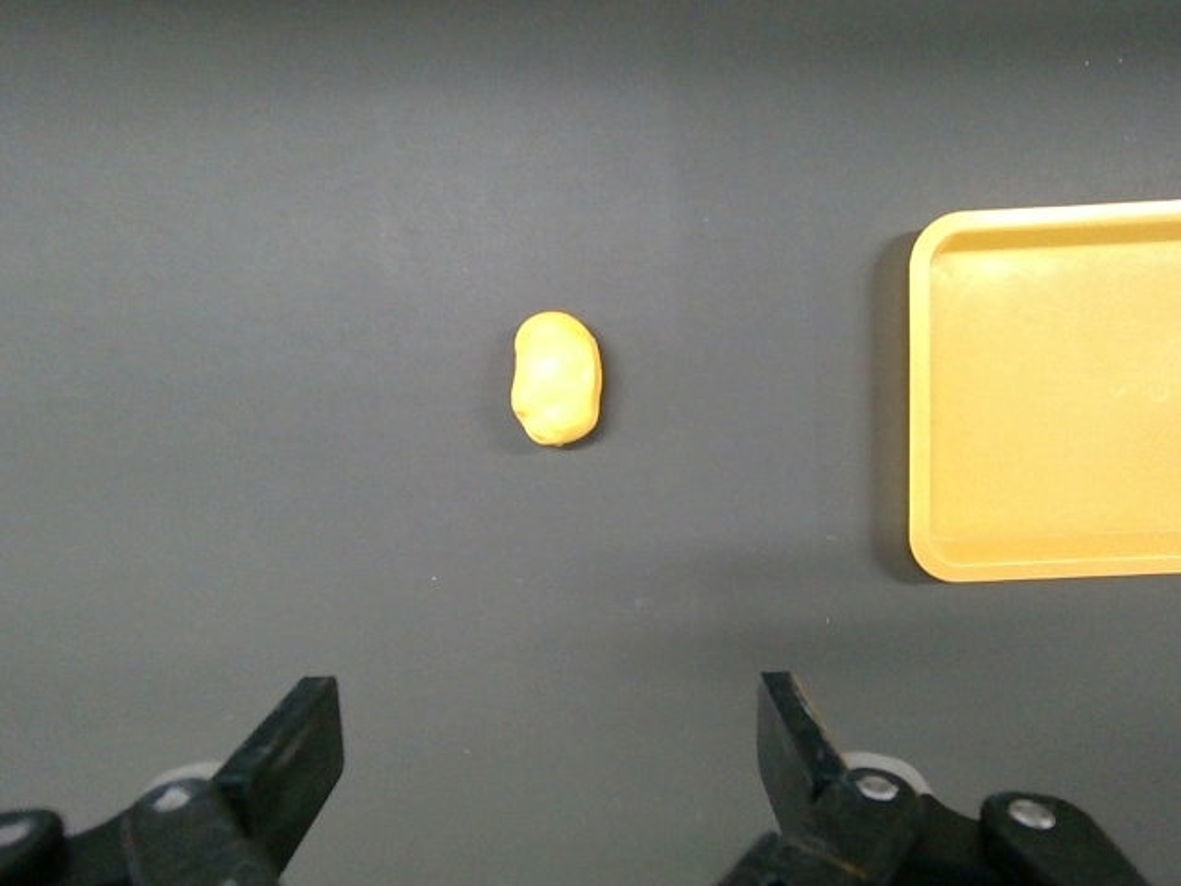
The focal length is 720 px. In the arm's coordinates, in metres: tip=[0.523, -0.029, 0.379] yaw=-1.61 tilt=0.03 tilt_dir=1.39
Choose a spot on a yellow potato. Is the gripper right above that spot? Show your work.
Yellow potato: at (560, 368)
Spot straight below the gripper: (600, 491)
Error right in the image ≈ -0.026 m
Error up in the image ≈ 0.091 m
Image right, in the arm's axes = (cos(yaw), sin(yaw)) = (cos(-1.61), sin(-1.61)) = (-0.039, -0.999)
Image up, in the arm's axes = (-sin(yaw), cos(yaw)) = (0.999, -0.039)
Move = error right × image right + error up × image up = -0.026 × (-0.039, -0.999) + 0.091 × (0.999, -0.039) = (0.092, 0.022) m
Target = tip + move = (0.523, -0.029) + (0.092, 0.022) = (0.615, -0.007) m
Length of the move = √(0.092² + 0.022²) = 0.095 m
Lined up (within 0.02 m)? 0.095 ≥ 0.02, so no
